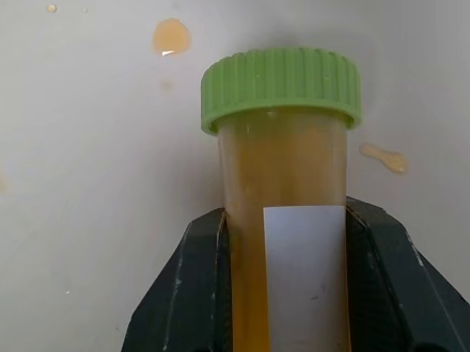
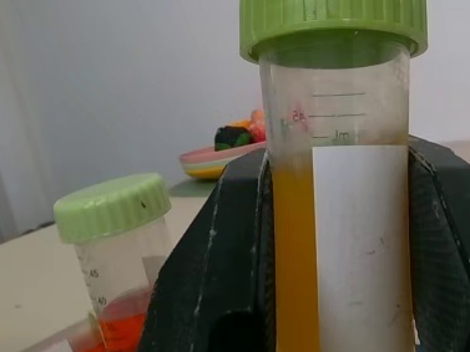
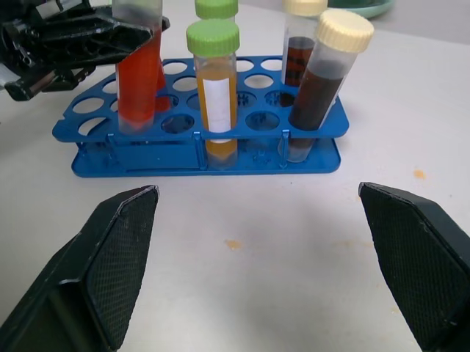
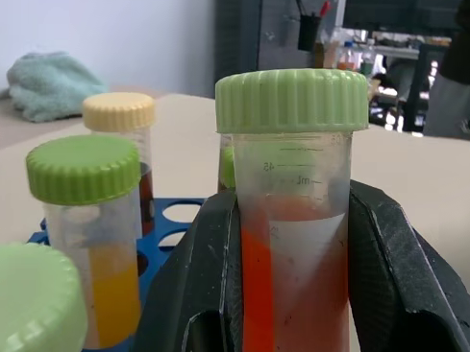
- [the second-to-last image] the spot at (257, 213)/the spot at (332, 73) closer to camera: the spot at (332, 73)
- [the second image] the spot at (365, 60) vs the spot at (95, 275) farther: the spot at (95, 275)
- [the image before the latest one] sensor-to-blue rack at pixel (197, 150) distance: 24 centimetres
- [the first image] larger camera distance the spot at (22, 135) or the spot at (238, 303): the spot at (22, 135)
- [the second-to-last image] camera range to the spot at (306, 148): 25 centimetres
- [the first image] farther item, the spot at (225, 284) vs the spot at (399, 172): the spot at (399, 172)
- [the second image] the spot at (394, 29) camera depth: 7 centimetres
